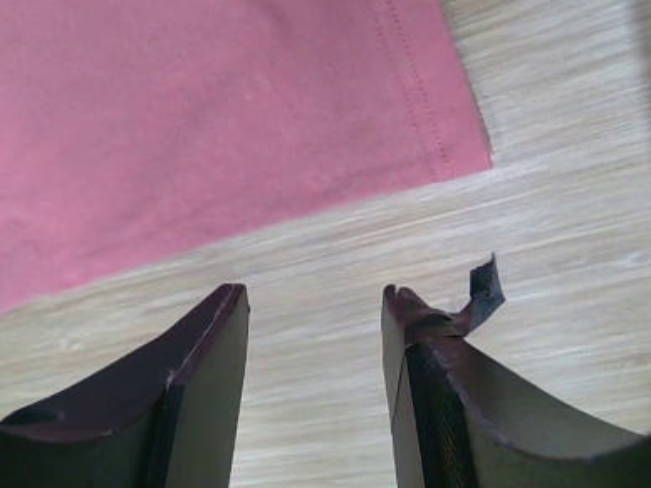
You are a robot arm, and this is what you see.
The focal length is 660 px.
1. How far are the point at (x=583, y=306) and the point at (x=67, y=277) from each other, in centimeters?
21.1
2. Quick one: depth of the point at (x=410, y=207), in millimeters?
236
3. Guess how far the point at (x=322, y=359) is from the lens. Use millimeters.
282
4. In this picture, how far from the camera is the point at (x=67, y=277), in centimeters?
28.4
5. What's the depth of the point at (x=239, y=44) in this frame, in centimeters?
21.5
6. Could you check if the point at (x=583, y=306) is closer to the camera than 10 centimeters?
no
